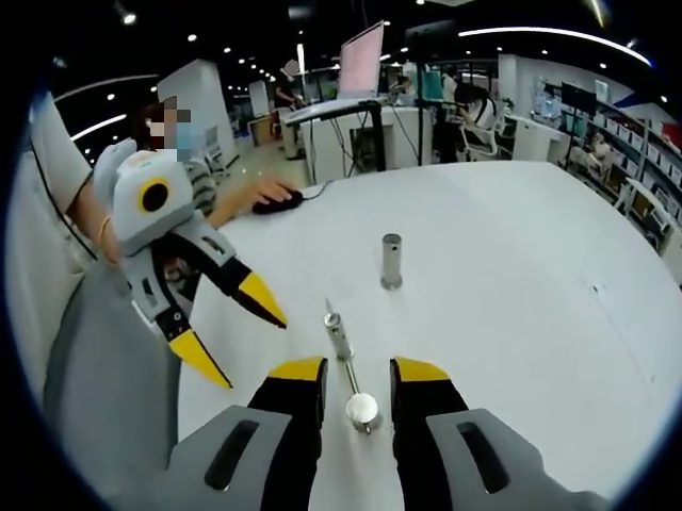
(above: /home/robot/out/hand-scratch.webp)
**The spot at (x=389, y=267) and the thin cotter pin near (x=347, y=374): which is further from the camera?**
spot at (x=389, y=267)

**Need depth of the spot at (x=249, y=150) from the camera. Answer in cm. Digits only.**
441.5

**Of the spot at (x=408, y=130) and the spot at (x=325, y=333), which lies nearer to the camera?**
spot at (x=325, y=333)

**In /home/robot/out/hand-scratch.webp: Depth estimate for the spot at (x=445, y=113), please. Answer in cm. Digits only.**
166.4

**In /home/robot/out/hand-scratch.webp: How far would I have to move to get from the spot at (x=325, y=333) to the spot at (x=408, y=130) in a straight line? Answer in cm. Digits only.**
197.3

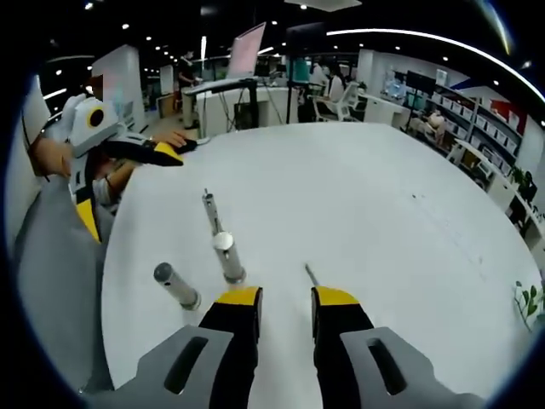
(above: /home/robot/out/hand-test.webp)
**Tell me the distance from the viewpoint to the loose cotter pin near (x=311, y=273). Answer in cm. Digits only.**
19.2

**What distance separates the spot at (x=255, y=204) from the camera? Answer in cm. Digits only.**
27.7

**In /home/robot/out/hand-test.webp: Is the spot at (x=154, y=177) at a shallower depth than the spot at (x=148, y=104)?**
Yes

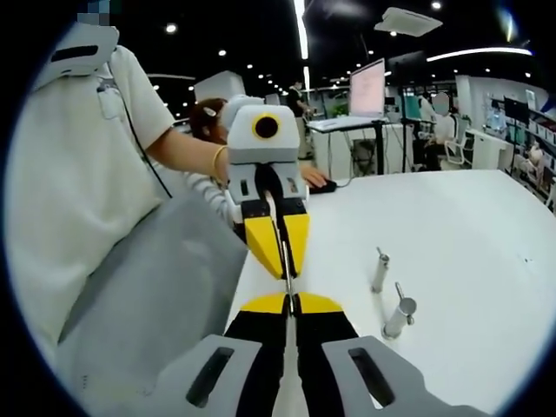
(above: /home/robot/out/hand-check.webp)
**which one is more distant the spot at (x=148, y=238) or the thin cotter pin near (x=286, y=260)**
spot at (x=148, y=238)

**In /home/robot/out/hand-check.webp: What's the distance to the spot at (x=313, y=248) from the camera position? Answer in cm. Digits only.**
31.6

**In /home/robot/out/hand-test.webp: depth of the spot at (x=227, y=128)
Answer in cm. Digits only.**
177.3

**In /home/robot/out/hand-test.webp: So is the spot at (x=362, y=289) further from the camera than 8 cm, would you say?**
Yes

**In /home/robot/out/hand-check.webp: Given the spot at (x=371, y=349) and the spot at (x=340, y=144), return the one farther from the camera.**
spot at (x=340, y=144)

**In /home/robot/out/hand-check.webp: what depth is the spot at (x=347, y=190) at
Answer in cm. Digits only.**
48.2

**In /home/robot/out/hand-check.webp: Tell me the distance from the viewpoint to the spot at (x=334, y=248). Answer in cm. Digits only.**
30.5

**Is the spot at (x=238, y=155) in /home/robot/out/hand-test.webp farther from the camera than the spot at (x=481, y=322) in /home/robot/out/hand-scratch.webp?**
Yes

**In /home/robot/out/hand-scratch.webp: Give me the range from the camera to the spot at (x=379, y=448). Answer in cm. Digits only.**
13.3

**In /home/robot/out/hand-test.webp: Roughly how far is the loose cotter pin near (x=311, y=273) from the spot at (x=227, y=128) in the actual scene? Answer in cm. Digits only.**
194.2

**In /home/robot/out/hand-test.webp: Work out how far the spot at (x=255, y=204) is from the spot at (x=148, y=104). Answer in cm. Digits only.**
585.3

